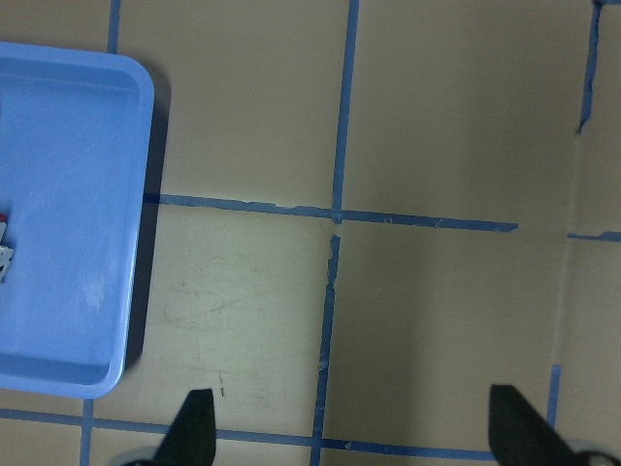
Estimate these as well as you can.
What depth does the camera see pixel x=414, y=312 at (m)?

It's 0.462m away.

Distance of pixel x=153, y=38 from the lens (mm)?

Approximately 452mm.

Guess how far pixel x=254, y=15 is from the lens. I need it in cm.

Depth: 45.0cm.

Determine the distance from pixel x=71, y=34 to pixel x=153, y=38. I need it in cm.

It's about 8.4cm.

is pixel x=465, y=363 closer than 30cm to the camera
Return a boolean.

false

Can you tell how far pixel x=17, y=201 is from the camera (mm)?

Somewhere near 456mm.

